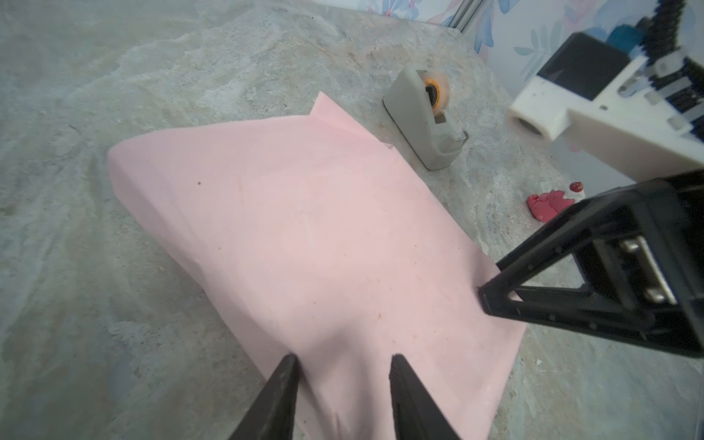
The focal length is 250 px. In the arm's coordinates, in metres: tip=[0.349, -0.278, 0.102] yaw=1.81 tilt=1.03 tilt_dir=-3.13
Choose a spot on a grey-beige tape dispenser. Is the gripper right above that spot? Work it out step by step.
Grey-beige tape dispenser: at (426, 118)
Where the gripper would land: (337, 364)
Error right in the image ≈ 0.116 m
Error up in the image ≈ 0.240 m
Image right, in the arm's axes = (cos(yaw), sin(yaw)) = (cos(1.81), sin(1.81)) = (-0.237, 0.972)
Image up, in the arm's axes = (-sin(yaw), cos(yaw)) = (-0.972, -0.237)
Move = error right × image right + error up × image up = 0.116 × (-0.237, 0.972) + 0.240 × (-0.972, -0.237) = (-0.261, 0.056) m
Goal = tip + move = (0.349, -0.278) + (-0.261, 0.056) = (0.088, -0.222) m
Distance to move = √((-0.261)² + 0.056²) = 0.267 m
Lined up (within 0.02 m)? 0.267 ≥ 0.02, so no
